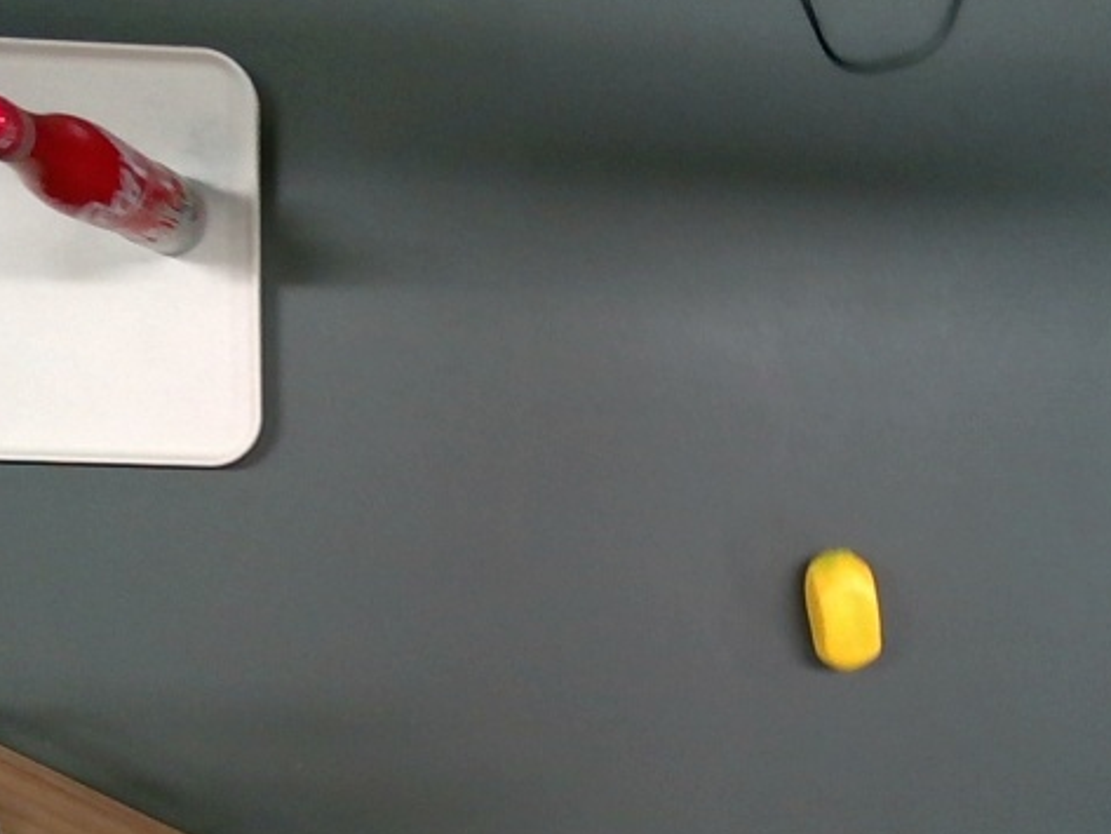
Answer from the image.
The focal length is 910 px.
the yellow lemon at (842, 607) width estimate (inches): 1.8
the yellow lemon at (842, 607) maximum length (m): 0.081
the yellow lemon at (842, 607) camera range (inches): 23.6
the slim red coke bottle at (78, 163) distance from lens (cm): 45.7
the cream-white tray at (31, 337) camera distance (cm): 59.7
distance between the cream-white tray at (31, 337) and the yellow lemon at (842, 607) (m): 0.568
